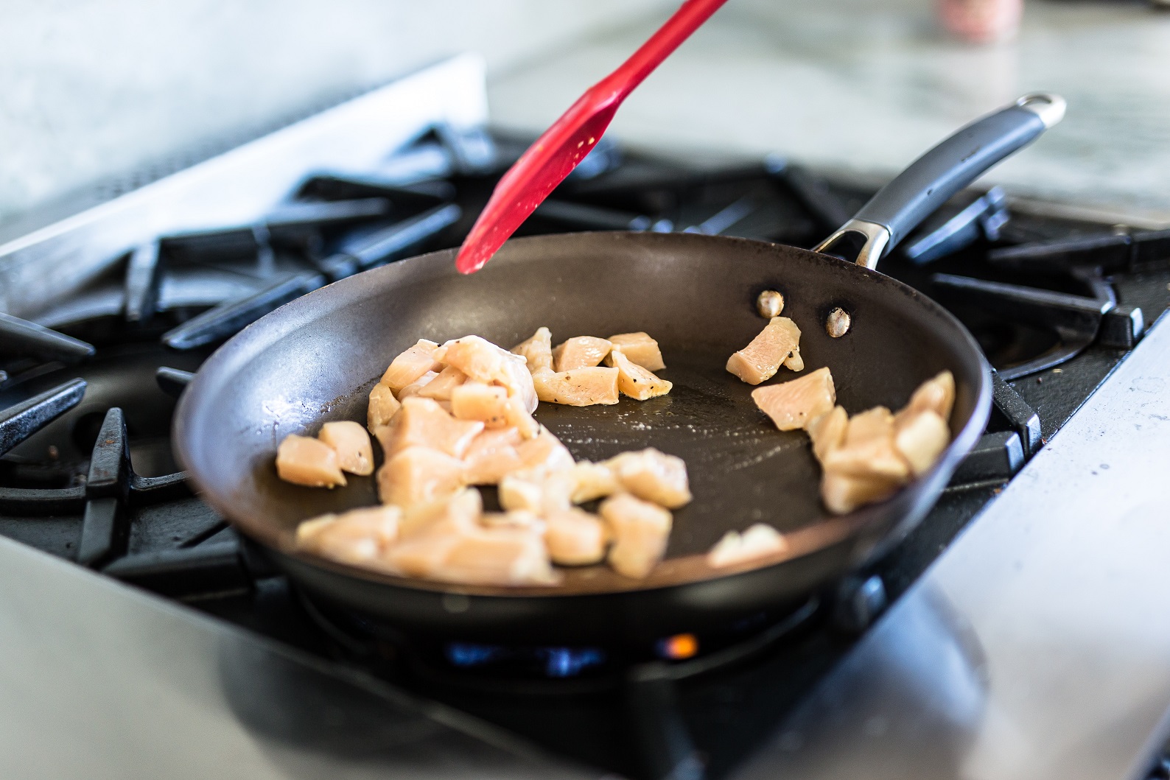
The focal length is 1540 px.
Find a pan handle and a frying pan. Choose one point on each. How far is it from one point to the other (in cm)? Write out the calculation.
Pan handle: at (942, 177), depth: about 68.0 cm
Frying pan: at (687, 425), depth: about 63.2 cm
Difference in the image plane: about 15.8 cm
Depth difference = 68.0 - 63.2 = 4.8 cm
Total distance = sqrt(difference in the image plane^2 + depth difference^2) = sqrt(15.8^2 + 4.8^2) = 16.5 cm
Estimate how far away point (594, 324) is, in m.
0.70
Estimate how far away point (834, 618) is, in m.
0.52
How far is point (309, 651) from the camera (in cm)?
52.7
